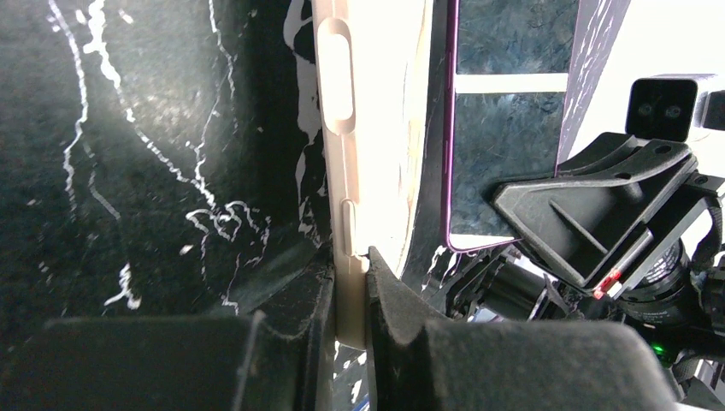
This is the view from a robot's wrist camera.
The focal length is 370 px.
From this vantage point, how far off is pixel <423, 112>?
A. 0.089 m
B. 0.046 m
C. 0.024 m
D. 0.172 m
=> D
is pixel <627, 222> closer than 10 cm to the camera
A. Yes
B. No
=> B
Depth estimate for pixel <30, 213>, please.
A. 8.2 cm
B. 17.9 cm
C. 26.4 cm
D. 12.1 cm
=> A
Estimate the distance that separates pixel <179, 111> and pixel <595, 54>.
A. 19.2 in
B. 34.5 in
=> A
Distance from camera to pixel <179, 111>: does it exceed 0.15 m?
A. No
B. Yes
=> A
